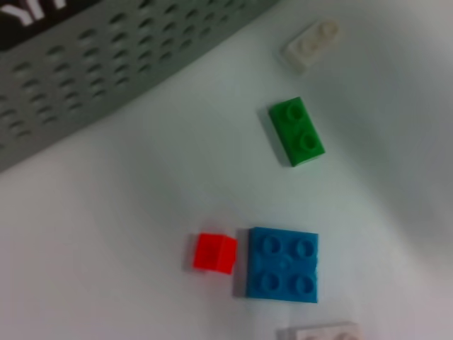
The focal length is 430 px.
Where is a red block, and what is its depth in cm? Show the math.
Pixel: (216, 249)
Edge pixels: (196, 249), (236, 256)
Size in pixels = sqrt((236 - 196)^2 + (256 - 249)^2) = 41 px
Actual size: about 1.8 cm
Depth = focal length * actual size / size in pixels = 430 * 1.8 / 41 = 18.9 cm
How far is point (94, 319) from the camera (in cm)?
18.1
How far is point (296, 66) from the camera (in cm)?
22.2
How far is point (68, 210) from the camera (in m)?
0.188
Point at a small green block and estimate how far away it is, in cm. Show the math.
Pixel: (290, 117)
Edge pixels: (283, 102), (309, 159)
Size in pixels = sqrt((309 - 283)^2 + (159 - 102)^2) = 63 px
Actual size: about 3.1 cm
Depth = focal length * actual size / size in pixels = 430 * 3.1 / 63 = 21.2 cm
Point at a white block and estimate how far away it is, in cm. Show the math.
Pixel: (304, 51)
Edge pixels: (289, 63), (337, 24)
Size in pixels = sqrt((337 - 289)^2 + (63 - 24)^2) = 62 px
Actual size: about 3.1 cm
Depth = focal length * actual size / size in pixels = 430 * 3.1 / 62 = 21.5 cm
